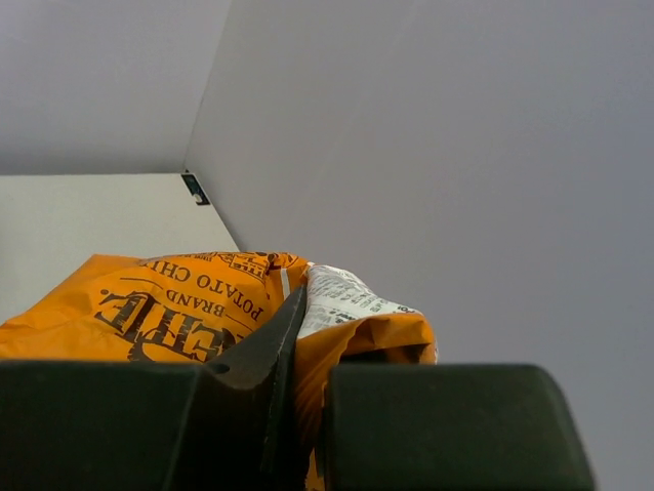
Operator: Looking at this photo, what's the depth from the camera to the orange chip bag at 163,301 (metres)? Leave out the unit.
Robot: 0.141
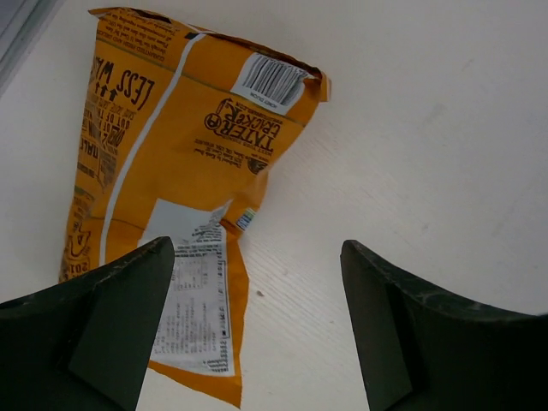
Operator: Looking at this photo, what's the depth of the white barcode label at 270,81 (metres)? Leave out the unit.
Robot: 0.184
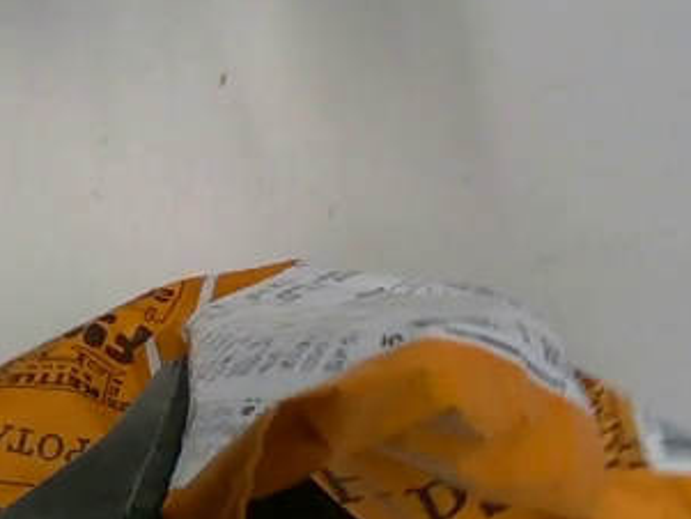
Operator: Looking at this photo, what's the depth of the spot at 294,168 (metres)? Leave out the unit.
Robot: 0.518
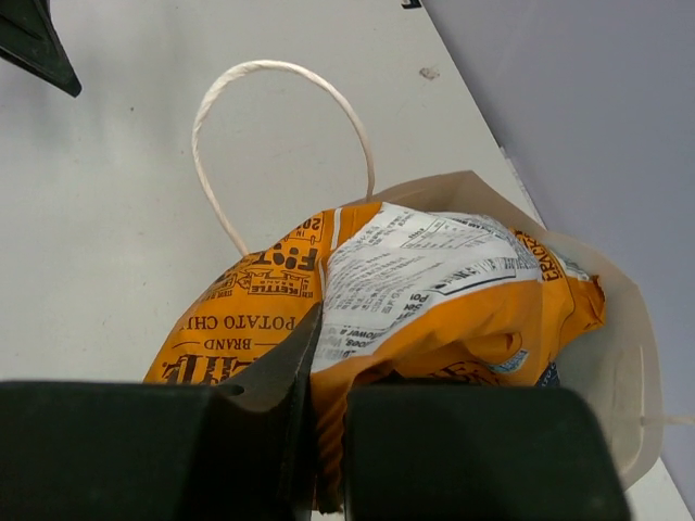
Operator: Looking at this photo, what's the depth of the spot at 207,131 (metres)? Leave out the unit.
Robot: 0.580
